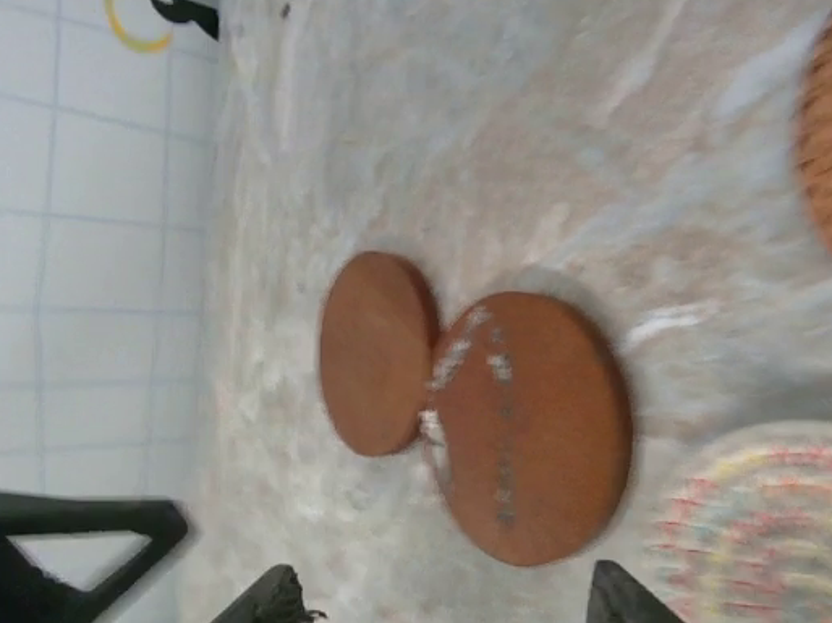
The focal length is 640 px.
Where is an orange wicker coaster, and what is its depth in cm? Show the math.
Location: (381, 327)
Endpoints: (355, 450), (393, 256)
Apparent span = √((393 - 355)² + (450 - 256)²) = 198 px
True span ≈ 10.8 cm
Depth = focal length × true span / apparent span = 640 × 10.8 / 198 = 34.9 cm
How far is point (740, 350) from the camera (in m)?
0.191
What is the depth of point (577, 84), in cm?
24.0
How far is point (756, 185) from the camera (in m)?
0.186
